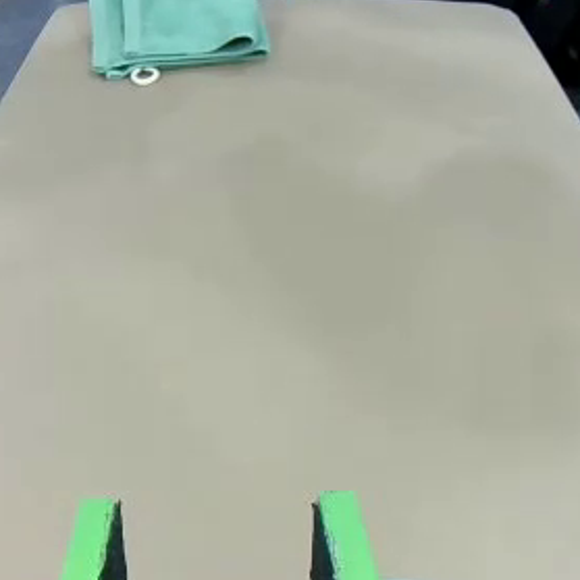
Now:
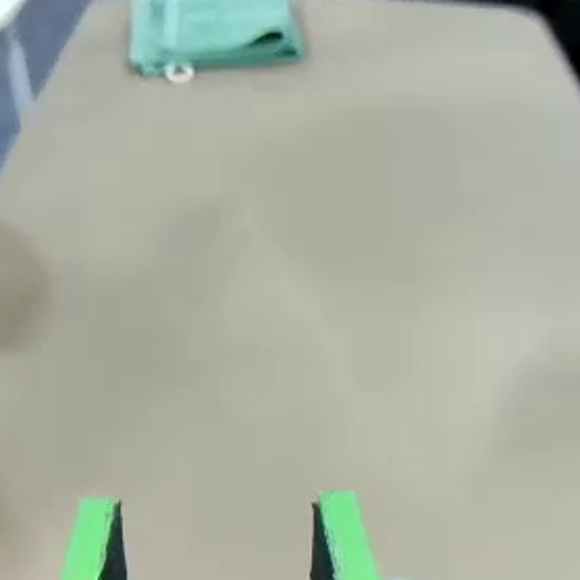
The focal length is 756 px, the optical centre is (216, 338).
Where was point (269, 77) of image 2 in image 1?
[239, 77]
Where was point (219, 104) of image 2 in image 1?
[187, 103]
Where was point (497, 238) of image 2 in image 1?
[482, 229]
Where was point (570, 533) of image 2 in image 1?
[575, 536]
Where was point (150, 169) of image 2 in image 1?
[116, 170]
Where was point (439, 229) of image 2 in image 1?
[421, 222]
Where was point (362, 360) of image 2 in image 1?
[344, 360]
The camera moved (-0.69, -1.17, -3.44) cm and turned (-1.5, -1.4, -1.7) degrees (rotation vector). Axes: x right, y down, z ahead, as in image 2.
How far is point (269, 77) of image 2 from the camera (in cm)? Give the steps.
Match in image 1: (239, 77)
Lens distortion: too large to triangulate
Estimated depth ≈ 78.0 cm
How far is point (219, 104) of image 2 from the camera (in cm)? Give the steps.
Match in image 1: (187, 103)
Lens distortion: too large to triangulate
Estimated depth ≈ 74.5 cm
